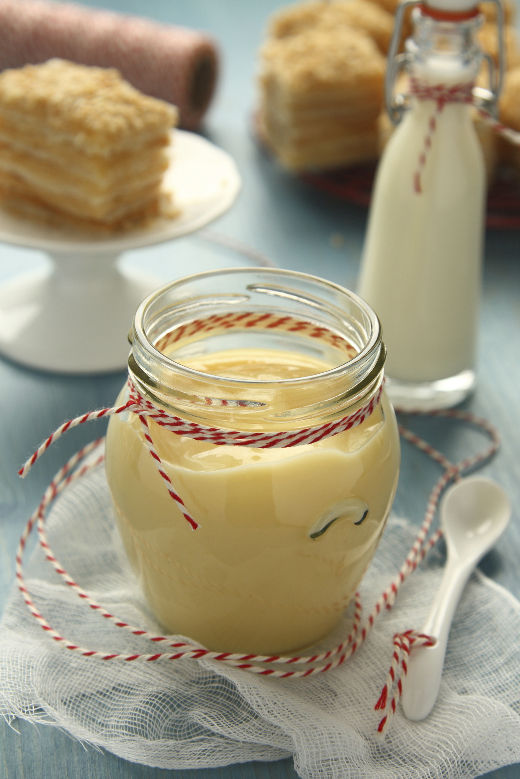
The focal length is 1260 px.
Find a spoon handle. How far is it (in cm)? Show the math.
Location: (434, 654)
Edges: (411, 718), (458, 561)
Span in pixels = sqrt((458 - 411)**2 + (718 - 561)**2) = 164 px
Real span ~ 4.6 cm
Depth = focal length * real span / span in pixels = 1260 * 4.6 / 164 = 35.3 cm
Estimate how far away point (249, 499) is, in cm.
32.0
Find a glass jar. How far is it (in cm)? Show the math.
Location: (253, 492)
Edges: (246, 651), (262, 271)
Span in pixels = sqrt((262 - 246)**2 + (651 - 271)**2) = 380 px
Real span ~ 10.1 cm
Depth = focal length * real span / span in pixels = 1260 * 10.1 / 380 = 33.5 cm
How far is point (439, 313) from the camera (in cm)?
46.9
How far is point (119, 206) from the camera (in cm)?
49.8
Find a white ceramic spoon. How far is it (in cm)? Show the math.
Location: (465, 551)
Edges: (409, 719), (486, 478)
Span in pixels = sqrt((486 - 409)**2 + (719 - 478)**2) = 253 px
Real span ~ 8.0 cm
Depth = focal length * real span / span in pixels = 1260 * 8.0 / 253 = 39.8 cm
